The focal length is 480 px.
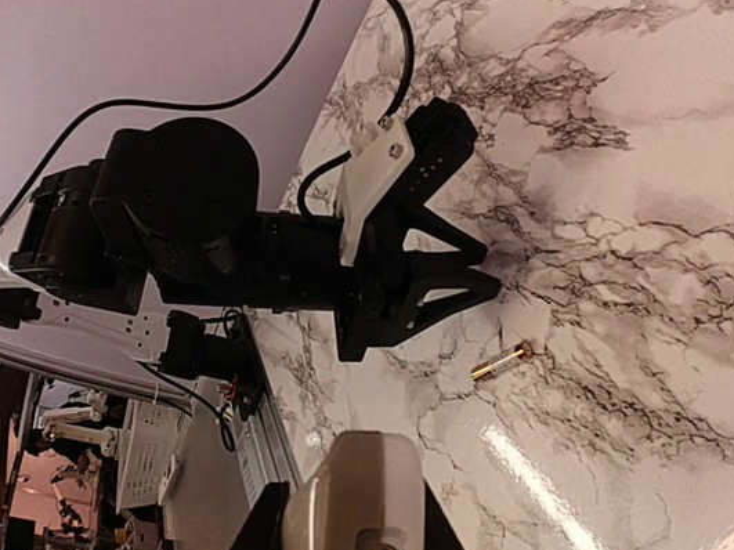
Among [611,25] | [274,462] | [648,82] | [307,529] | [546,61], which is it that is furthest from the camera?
[274,462]

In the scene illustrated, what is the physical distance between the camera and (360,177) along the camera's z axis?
24.3 cm

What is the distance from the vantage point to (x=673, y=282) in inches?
7.85

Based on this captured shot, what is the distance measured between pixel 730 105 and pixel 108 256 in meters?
0.325

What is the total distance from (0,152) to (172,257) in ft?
2.170

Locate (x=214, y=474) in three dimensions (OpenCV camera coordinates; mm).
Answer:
(-232, 313, 672)

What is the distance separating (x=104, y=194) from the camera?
0.168m

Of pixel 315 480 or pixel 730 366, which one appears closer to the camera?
pixel 315 480

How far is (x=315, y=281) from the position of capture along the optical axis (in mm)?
255

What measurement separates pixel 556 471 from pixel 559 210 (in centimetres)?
15.2

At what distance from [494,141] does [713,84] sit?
175 millimetres

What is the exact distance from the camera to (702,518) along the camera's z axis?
0.497ft

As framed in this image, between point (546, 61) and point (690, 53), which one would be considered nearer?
point (690, 53)

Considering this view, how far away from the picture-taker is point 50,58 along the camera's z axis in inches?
22.28

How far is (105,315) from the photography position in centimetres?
47.9

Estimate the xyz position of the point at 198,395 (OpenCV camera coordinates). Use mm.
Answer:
(-304, 222, 811)

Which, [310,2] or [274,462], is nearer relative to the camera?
[274,462]

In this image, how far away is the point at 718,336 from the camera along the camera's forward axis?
0.173m

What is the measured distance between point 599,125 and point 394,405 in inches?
9.76

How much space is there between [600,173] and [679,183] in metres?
0.054

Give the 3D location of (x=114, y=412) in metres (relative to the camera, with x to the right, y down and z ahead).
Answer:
(-0.767, 0.430, 1.276)

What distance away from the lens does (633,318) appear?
0.703ft

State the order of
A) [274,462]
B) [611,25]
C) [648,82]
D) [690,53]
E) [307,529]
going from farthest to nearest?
[274,462], [611,25], [648,82], [690,53], [307,529]
